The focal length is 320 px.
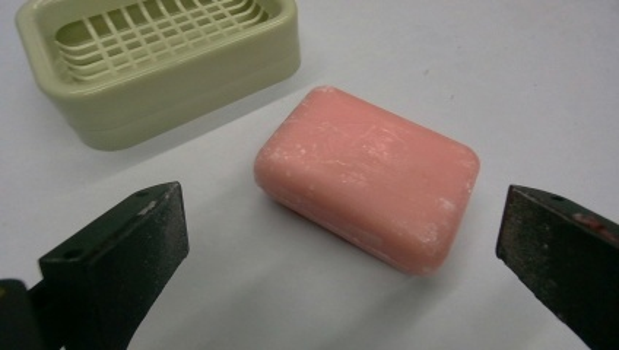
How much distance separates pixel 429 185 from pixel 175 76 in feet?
0.379

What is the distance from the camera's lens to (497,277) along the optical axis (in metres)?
0.125

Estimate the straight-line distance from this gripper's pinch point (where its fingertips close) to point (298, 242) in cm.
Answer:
2.9

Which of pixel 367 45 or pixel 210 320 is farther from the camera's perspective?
pixel 367 45

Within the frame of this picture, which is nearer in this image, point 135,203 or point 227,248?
point 135,203

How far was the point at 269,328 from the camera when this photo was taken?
11.3 centimetres

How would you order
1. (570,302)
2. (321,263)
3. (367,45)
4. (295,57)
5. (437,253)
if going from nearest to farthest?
1. (570,302)
2. (437,253)
3. (321,263)
4. (295,57)
5. (367,45)

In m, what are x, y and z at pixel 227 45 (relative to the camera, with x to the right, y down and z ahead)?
(-0.038, -0.059, 0.144)

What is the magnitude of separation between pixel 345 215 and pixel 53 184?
0.129 meters

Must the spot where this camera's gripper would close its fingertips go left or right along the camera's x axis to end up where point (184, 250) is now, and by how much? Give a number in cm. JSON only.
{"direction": "left", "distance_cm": 4.4}

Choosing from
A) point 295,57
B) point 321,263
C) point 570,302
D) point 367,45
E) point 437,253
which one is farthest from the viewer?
point 367,45

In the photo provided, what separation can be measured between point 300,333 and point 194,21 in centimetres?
16.8

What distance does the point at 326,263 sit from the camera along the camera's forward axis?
4.94 inches

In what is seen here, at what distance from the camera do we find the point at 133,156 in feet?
0.485

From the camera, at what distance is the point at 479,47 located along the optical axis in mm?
203

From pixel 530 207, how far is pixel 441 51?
153 mm

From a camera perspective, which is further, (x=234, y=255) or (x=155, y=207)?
(x=234, y=255)

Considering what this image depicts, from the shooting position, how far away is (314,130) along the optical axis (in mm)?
123

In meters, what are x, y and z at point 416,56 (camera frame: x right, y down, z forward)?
(0.066, -0.074, 0.195)

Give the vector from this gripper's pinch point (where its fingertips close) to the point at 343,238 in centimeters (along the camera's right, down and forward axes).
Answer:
(0.5, 1.9, 1.8)

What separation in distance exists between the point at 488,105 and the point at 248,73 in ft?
0.432

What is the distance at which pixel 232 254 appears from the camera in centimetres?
12.6

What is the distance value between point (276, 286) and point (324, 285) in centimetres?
1.8

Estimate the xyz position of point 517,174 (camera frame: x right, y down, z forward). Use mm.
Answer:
(100, -1, 152)

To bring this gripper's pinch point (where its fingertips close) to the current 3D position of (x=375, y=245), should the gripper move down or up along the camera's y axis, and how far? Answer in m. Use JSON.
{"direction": "down", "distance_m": 0.017}

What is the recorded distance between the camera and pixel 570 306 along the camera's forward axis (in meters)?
0.067

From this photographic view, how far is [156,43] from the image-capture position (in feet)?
0.542
